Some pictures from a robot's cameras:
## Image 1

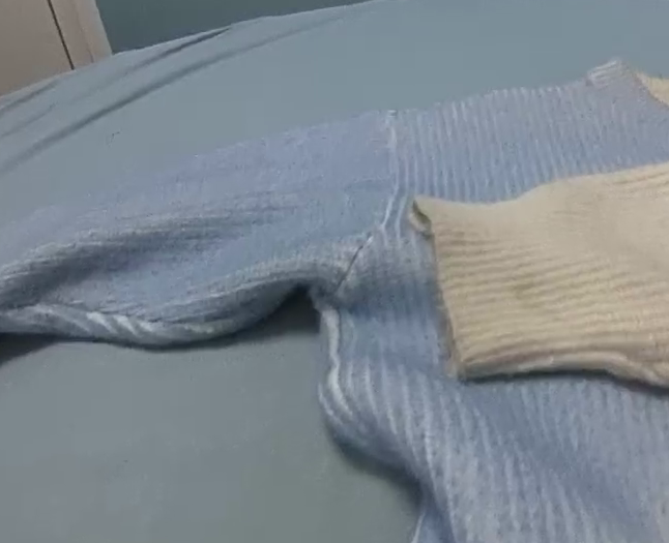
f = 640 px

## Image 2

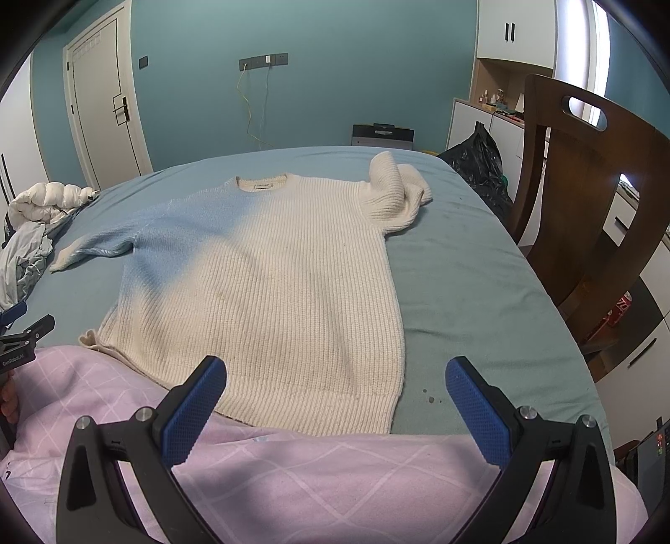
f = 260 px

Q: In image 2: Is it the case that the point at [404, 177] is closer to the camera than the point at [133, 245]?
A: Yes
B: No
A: B
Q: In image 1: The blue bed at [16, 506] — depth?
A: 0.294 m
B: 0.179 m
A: A
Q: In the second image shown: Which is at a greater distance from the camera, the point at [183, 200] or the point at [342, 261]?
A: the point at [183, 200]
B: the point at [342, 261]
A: A
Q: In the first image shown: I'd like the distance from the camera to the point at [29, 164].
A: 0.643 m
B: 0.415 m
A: A
